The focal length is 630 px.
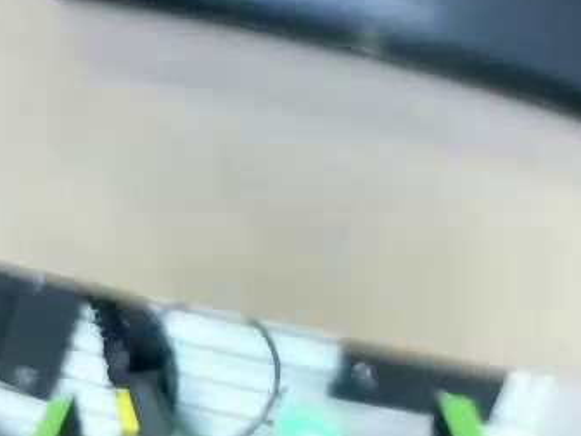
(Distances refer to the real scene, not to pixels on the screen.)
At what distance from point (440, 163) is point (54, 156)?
0.21 metres

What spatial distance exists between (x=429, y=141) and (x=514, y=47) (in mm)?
71

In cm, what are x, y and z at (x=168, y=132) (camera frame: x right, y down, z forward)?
(-6.4, -4.6, 32.7)

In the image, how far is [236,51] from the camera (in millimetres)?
319

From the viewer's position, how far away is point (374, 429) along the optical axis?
0.53 meters

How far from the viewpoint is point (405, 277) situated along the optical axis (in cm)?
35.1

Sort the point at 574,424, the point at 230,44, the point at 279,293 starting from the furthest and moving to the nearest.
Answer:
the point at 574,424
the point at 279,293
the point at 230,44

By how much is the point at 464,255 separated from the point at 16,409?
0.42 m

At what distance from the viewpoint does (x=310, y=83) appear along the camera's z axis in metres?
0.32

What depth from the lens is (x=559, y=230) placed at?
349 millimetres

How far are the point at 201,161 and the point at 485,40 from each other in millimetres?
166

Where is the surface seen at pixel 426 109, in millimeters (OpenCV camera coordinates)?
(73, -58, 330)

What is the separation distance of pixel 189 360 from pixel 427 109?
30.2 centimetres

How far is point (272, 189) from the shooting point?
33.7 cm

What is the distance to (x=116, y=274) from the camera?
0.34 m

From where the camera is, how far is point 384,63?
11.85 inches

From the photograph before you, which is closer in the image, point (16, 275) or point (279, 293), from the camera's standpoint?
point (279, 293)

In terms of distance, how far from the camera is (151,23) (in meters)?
0.31

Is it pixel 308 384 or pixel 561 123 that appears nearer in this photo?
pixel 561 123

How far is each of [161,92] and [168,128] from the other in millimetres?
20

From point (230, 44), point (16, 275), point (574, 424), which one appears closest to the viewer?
point (230, 44)

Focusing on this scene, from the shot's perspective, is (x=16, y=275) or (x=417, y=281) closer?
(x=417, y=281)

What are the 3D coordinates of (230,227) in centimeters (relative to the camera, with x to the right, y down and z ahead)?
(-3.2, 0.5, 34.0)
